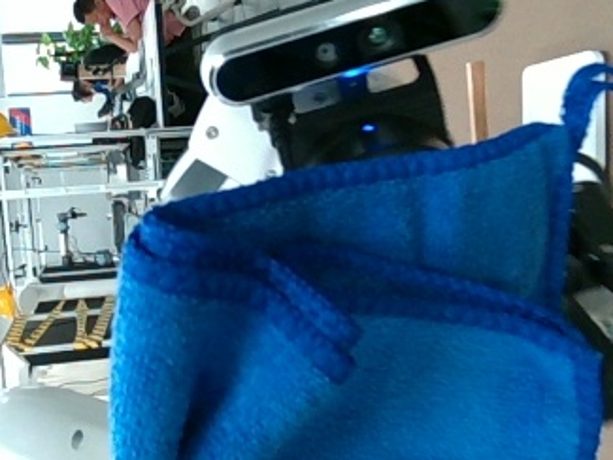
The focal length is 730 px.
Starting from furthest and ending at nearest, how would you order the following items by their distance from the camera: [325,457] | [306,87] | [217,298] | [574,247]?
[574,247] > [306,87] > [325,457] > [217,298]

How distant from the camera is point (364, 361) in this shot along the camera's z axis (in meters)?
0.152

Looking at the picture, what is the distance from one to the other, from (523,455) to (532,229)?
0.048 metres

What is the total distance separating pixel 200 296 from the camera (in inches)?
5.14

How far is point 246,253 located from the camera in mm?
136

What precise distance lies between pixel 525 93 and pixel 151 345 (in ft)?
2.370

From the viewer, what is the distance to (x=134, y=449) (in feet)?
0.425

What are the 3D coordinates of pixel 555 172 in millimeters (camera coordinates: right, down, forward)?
(53, -12, 168)

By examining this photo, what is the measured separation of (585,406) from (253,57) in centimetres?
14.4

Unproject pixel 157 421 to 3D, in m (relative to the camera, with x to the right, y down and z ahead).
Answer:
(-0.027, 0.035, 0.130)

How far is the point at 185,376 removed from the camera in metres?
0.132

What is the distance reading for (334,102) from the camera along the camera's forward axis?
10.18 inches

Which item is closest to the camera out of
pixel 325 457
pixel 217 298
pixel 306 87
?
pixel 217 298

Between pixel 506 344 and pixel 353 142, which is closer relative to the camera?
pixel 506 344

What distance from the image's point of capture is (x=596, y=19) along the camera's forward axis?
689mm

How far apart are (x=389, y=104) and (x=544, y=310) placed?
0.119 metres

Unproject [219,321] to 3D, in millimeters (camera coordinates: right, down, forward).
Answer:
(-16, 17, 133)

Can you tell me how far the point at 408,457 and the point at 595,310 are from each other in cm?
15.2

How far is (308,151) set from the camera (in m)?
0.259

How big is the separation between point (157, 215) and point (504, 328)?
2.95 inches

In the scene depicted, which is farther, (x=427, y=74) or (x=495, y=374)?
(x=427, y=74)

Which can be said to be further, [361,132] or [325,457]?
[361,132]

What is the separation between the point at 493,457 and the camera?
15.9 cm
